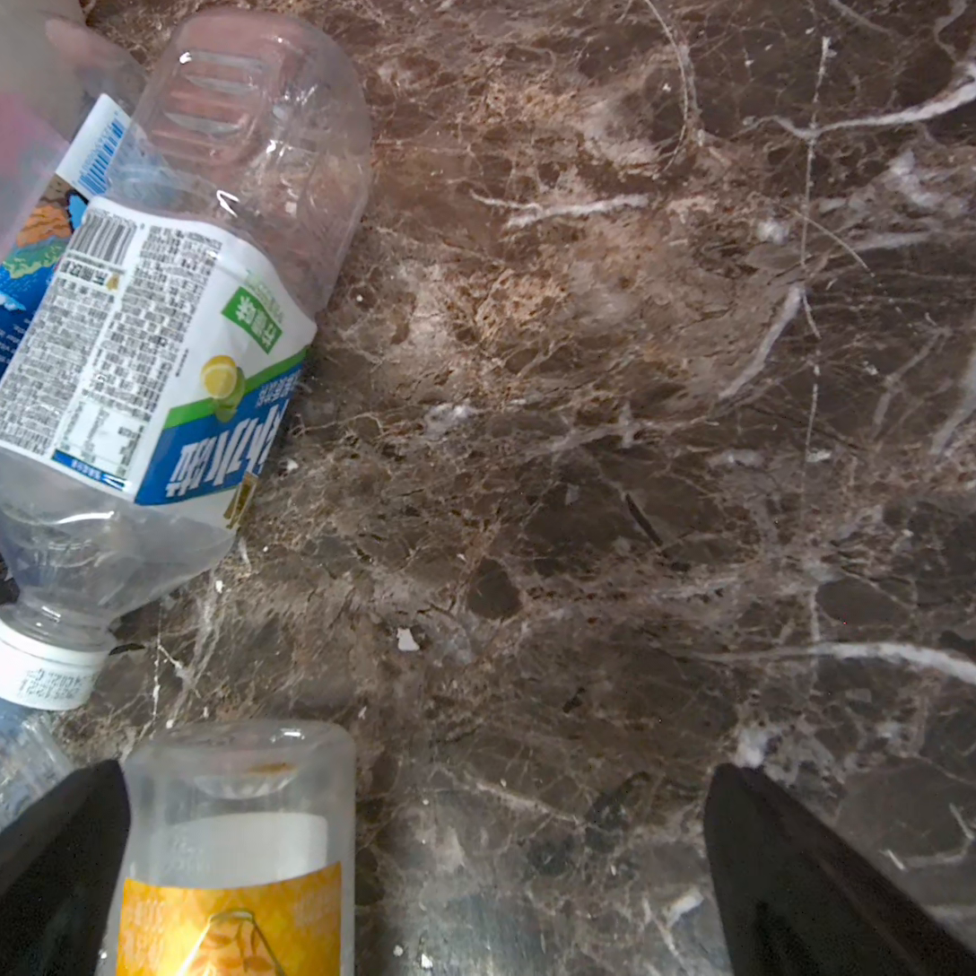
1. To approach the white-labelled bottle located at 235,869, should a gripper at the image's centre head left or right in the picture?
left
2. Would the white-labelled bottle located at 235,869 survive a crop that discards the right half of the image?
yes
